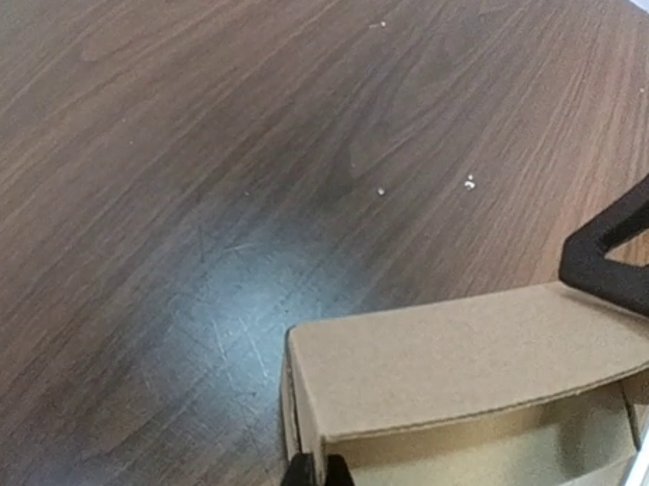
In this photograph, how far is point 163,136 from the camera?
26.2 cm

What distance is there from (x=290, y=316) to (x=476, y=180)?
142mm

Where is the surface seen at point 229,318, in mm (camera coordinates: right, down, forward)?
(-46, 37, 226)

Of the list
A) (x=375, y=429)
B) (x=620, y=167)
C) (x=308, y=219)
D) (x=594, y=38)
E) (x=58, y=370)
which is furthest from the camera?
(x=594, y=38)

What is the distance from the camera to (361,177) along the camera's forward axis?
10.54 inches

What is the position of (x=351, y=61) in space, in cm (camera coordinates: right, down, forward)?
(1.9, -12.3, 30.5)

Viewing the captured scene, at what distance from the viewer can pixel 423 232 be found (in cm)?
25.9

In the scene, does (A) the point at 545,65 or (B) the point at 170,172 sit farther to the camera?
(A) the point at 545,65

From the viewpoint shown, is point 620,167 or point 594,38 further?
point 594,38

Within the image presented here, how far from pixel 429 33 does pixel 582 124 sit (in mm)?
136

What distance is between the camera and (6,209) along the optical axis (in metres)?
0.230

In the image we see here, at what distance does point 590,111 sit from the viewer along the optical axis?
32.4 centimetres

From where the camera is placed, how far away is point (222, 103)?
0.276m

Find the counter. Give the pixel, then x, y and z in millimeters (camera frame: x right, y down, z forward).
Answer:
(132, 159), at (-110, -48, 253)

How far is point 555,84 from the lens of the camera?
1.078 feet

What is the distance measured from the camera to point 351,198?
261mm

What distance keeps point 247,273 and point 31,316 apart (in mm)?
117

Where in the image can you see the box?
(483,370)

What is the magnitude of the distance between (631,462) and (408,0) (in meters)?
0.364
